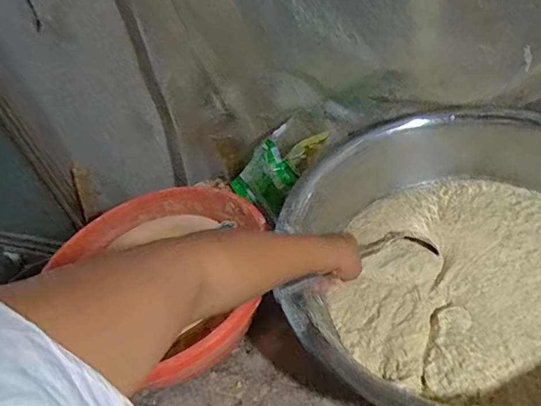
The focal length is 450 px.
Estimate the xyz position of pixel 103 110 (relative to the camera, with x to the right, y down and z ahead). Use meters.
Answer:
(-0.433, -0.246, 1.272)

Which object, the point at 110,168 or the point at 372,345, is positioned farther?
the point at 110,168

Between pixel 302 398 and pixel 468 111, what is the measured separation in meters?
0.582

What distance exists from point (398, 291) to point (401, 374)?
147 mm

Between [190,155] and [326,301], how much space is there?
60.7 centimetres

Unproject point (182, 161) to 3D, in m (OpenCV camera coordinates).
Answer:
(-0.225, -0.110, 1.231)

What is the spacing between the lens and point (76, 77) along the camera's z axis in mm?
1175

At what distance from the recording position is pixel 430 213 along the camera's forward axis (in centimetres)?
83.2

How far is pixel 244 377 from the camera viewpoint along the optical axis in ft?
2.424

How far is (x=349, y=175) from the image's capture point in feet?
2.921

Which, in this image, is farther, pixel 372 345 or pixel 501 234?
pixel 501 234

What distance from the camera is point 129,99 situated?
48.01 inches

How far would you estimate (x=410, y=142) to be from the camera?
859mm

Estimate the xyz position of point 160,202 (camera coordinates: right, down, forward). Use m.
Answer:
(-0.207, -0.002, 0.916)

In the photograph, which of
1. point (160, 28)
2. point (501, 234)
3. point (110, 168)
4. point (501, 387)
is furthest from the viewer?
point (110, 168)

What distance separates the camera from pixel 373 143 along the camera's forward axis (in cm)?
85.6

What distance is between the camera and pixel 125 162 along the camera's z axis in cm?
140.9

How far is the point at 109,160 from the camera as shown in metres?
1.410

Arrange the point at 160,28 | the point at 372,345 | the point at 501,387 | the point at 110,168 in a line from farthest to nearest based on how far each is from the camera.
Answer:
the point at 110,168, the point at 160,28, the point at 372,345, the point at 501,387

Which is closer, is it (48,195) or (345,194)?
(345,194)

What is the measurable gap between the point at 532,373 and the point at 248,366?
42.9 cm

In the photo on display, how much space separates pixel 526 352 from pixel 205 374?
49.7 cm

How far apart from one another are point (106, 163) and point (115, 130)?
0.136 meters
